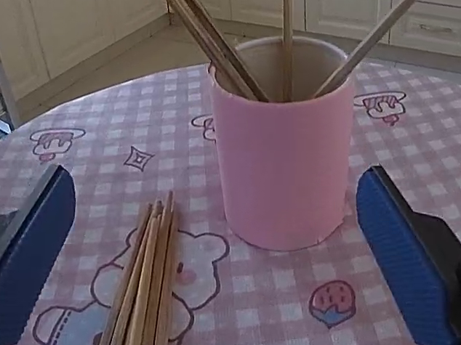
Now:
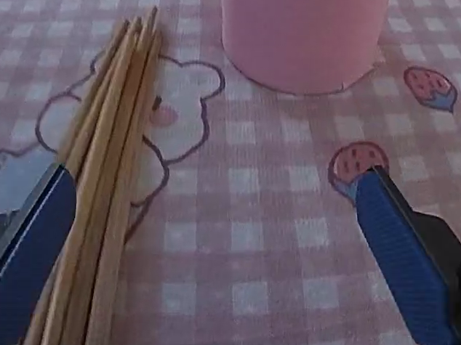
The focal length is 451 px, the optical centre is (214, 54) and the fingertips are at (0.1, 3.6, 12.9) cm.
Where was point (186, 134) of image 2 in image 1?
[203, 288]
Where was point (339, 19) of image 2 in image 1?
[307, 198]
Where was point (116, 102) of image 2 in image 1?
[150, 271]
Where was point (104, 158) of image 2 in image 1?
[146, 311]
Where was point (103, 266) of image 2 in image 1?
out of view
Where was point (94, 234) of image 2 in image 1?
out of view
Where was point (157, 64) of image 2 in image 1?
[177, 237]
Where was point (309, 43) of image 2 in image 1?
[287, 216]
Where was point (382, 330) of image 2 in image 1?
out of view
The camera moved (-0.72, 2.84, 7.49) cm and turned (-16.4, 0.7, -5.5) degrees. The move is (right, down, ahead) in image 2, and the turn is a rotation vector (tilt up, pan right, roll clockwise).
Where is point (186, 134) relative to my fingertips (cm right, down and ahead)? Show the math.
In image 1: (203, 288)
Lens distortion: too large to triangulate
Estimated depth ~ 18.7 cm
Right of the camera = (x - centre x) * depth / focal length = (186 - 214) * 18.7 / 451 = -1.2 cm
Down from the camera = (y - centre y) * depth / focal length = (134 - 54) * 18.7 / 451 = 3.3 cm
From the fingertips = (right, down, depth) - fingertips = (-1.2, 3.3, 18.7) - (0.1, 3.6, 12.9) = (-1.3, -0.3, 5.8) cm
Between the fingers? no
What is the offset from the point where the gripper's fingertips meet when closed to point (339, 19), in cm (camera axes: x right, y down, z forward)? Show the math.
In image 1: (307, 198)
Lens distortion: too large to triangulate
Estimated depth ~ 17.7 cm
Right of the camera = (x - centre x) * depth / focal length = (339 - 214) * 17.7 / 451 = 4.9 cm
Down from the camera = (y - centre y) * depth / focal length = (19 - 54) * 17.7 / 451 = -1.4 cm
From the fingertips = (right, down, depth) - fingertips = (4.9, -1.4, 17.7) - (0.1, 3.6, 12.9) = (4.8, -5.0, 4.8) cm
Between the fingers? no
